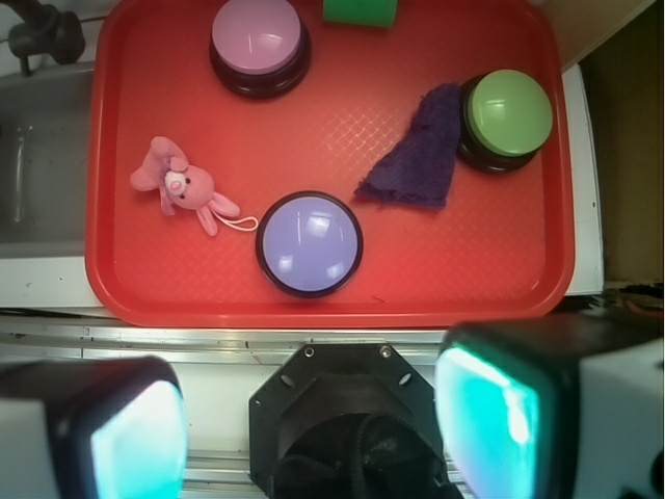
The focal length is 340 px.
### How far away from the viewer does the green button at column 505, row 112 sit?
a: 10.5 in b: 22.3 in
a

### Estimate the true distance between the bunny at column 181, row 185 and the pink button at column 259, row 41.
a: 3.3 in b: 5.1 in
b

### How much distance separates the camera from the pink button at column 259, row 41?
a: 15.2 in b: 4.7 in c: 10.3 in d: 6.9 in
c

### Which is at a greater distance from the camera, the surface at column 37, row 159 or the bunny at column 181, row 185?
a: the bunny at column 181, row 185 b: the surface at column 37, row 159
b

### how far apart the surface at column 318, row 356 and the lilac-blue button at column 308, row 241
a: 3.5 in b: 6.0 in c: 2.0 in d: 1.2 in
a

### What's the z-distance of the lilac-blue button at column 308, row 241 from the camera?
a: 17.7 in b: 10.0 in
b

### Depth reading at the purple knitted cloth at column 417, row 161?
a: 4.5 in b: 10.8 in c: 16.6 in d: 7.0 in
b

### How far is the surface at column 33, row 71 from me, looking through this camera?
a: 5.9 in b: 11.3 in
b

